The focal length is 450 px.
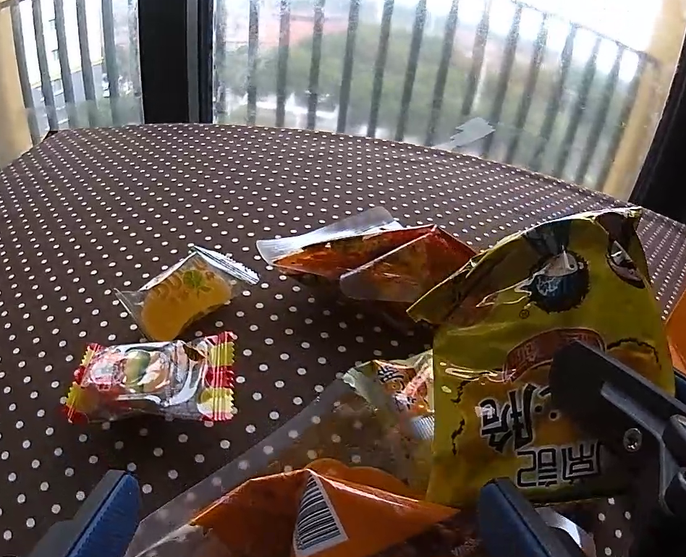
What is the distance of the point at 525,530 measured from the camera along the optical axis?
0.073 metres

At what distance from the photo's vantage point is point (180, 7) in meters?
0.448

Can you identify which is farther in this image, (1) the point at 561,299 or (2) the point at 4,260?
(2) the point at 4,260

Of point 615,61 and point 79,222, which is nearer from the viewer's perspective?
point 79,222

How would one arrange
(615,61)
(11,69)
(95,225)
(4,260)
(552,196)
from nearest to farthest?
1. (4,260)
2. (95,225)
3. (552,196)
4. (615,61)
5. (11,69)

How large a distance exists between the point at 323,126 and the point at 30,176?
42.9 cm

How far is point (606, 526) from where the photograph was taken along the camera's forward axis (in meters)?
0.131

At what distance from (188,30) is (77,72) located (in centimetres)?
164.8

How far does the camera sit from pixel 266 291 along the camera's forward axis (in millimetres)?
206

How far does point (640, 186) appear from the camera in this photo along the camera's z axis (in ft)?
1.960

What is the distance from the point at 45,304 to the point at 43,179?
16.6cm

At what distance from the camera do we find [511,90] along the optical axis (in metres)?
0.581

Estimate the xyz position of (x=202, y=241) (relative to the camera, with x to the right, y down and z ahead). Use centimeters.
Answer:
(-7.4, -2.1, 23.0)

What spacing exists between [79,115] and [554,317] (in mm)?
2236

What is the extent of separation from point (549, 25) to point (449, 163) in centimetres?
35.8

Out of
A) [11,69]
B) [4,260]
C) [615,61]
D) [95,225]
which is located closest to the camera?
[4,260]

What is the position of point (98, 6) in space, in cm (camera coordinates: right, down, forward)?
(-98.1, -122.1, 143.3)

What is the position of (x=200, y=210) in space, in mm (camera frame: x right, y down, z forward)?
(-84, -43, 257)

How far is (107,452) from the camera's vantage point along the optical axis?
0.430 feet

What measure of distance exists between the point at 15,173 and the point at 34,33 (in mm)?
1948

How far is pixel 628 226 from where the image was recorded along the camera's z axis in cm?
10.7

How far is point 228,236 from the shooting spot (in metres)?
0.237

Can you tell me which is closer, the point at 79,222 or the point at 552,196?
the point at 79,222
